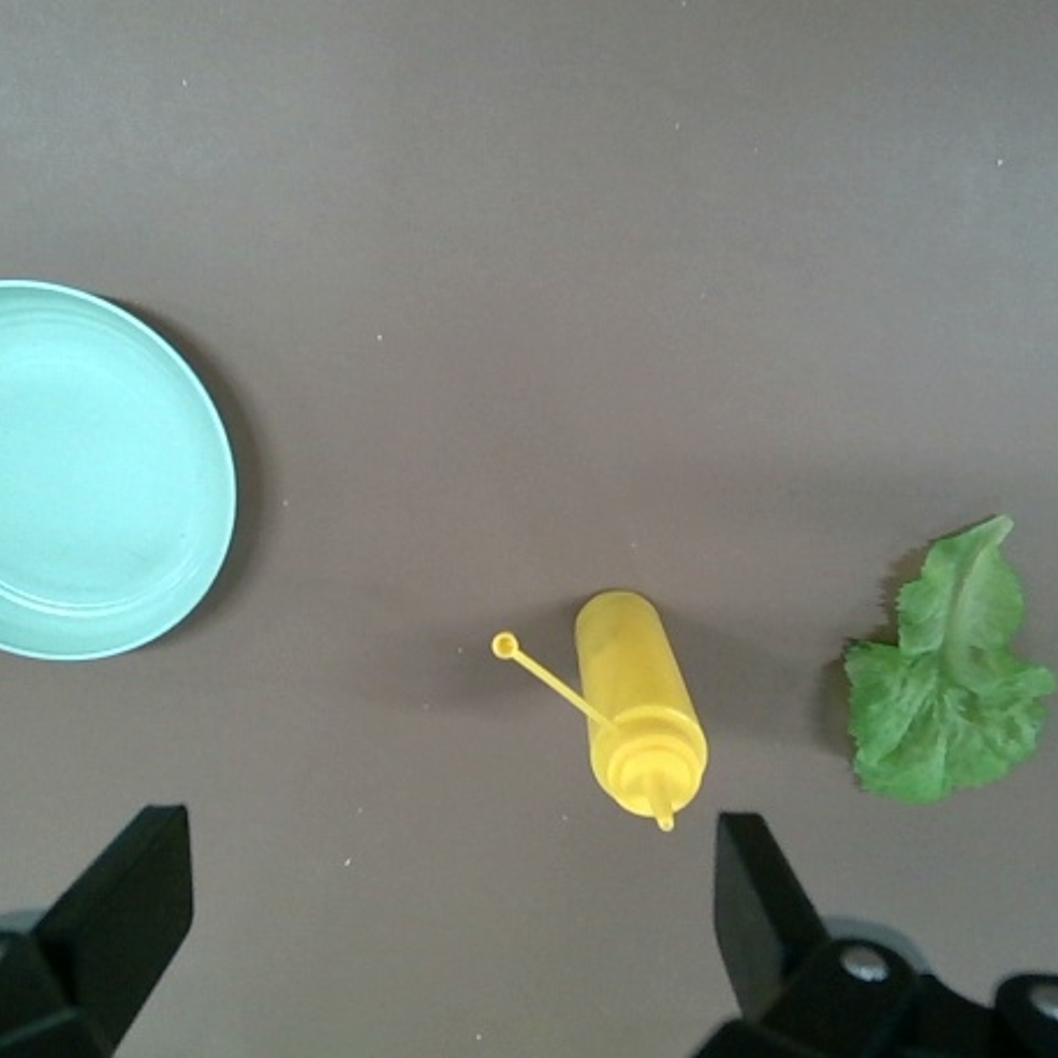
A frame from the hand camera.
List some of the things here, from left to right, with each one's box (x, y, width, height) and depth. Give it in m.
yellow squeeze bottle: [493, 590, 215, 241]; 0.352 m
green lettuce leaf: [845, 516, 211, 287]; 0.499 m

